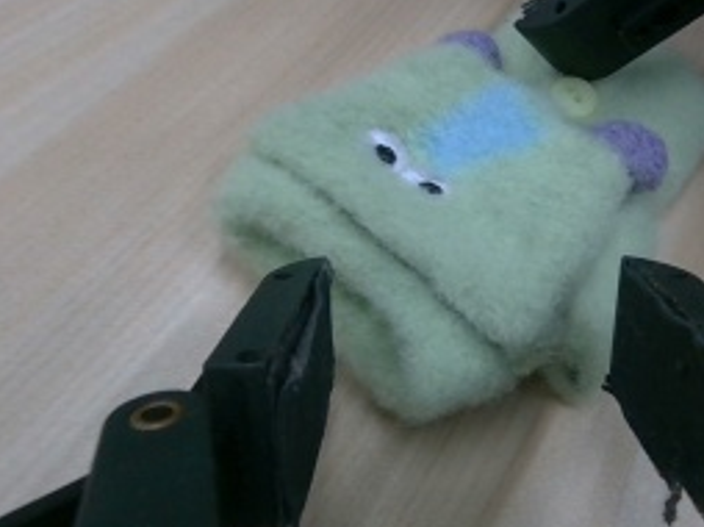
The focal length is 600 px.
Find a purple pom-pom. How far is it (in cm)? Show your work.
Position in the image: (633, 140)
Endpoints: (617, 122), (658, 181)
Apparent span = √((658 - 617)² + (181 - 122)²) = 72 px
True span ≈ 1.6 cm
Depth = focal length × true span / apparent span = 600 × 1.6 / 72 = 13.3 cm
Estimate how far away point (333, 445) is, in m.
0.110
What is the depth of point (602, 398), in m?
0.121
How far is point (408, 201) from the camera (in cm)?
11.3
